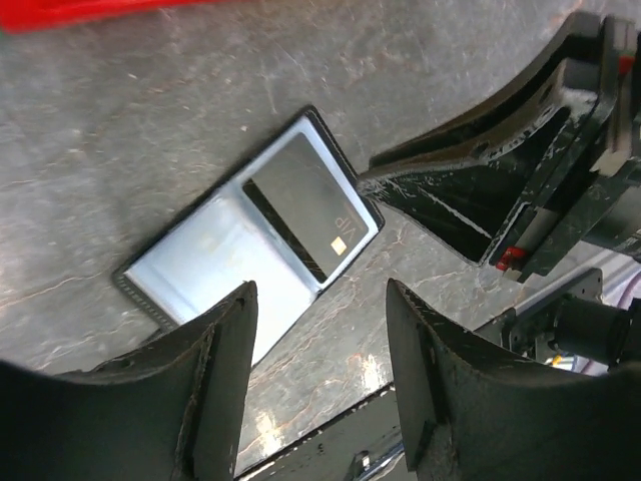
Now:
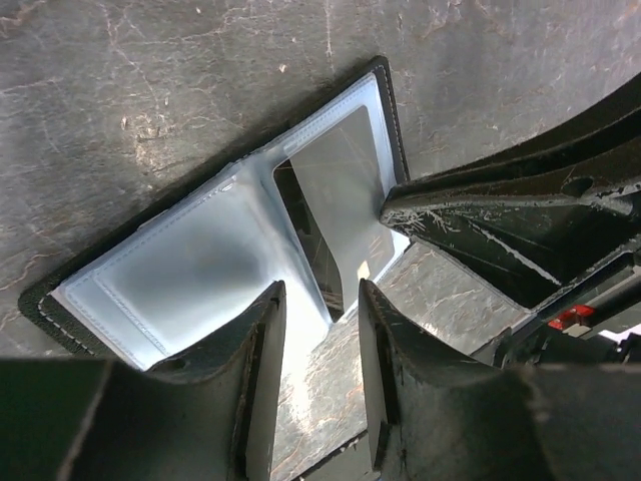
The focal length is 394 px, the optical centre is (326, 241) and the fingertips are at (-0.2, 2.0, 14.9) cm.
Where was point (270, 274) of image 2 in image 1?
[258, 256]
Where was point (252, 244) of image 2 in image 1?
[241, 236]
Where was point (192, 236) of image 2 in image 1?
[200, 234]
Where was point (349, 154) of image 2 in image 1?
[297, 165]
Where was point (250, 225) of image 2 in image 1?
[237, 224]
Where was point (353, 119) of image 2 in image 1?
[293, 142]
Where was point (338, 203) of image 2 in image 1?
[298, 200]
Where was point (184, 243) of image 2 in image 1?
[196, 238]
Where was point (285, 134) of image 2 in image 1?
[248, 164]
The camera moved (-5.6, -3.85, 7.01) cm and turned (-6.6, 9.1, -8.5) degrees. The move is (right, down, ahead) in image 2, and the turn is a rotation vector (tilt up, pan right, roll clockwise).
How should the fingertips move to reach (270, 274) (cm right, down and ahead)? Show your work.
Match in image 1: (258, 256)
Lens distortion: small
Without the rotation = (258, 256) rotated by (6.6, -9.1, 8.5) degrees = (193, 195)
Disparity in y = 195 - 274 = -79 px
Pixels from centre = 195 - 241 = -46 px
Depth = (focal length × move down - pixels from centre × move ahead) / disparity = (394 × (-3.85) - (-46) × 7.01) / (-79) = (-1516.9 - (-322.46)) / (-79) = -1194.44 / (-79) = 15.1 cm
Right of the camera = (x - centre x) × depth / focal length = (270 - 326) × 15.1 / 394 = -2.1 cm
Down from the camera = (y - centre y) × depth / focal length = (274 - 241) × 15.1 / 394 = 1.3 cm
Offset = (right, down, depth) - fingertips = (-2.1, 1.3, 15.1) - (-0.2, 2.0, 14.9) = (-1.9, -0.7, 0.2) cm
If I closed now, would that point be between the fingertips? maybe
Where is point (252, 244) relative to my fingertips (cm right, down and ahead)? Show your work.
Match in image 1: (241, 236)
Lens distortion: small
Without the rotation = (241, 236) rotated by (6.6, -9.1, 8.5) degrees = (177, 171)
Disparity in x = 177 - 252 = -75 px
Pixels from centre = 177 - 326 = -149 px
Depth = (focal length × move right - pixels from centre × move ahead) / disparity = (394 × (-5.6) - (-149) × 7.01) / (-75) = (-2206.4 - (-1044.49)) / (-75) = -1161.91 / (-75) = 15.5 cm
Right of the camera = (x - centre x) × depth / focal length = (252 - 326) × 15.5 / 394 = -2.9 cm
Down from the camera = (y - centre y) × depth / focal length = (244 - 241) × 15.5 / 394 = 0.1 cm
Offset = (right, down, depth) - fingertips = (-2.9, 0.1, 15.5) - (-0.2, 2.0, 14.9) = (-2.7, -1.9, 0.6) cm
If I closed now, would that point be between the fingertips? no
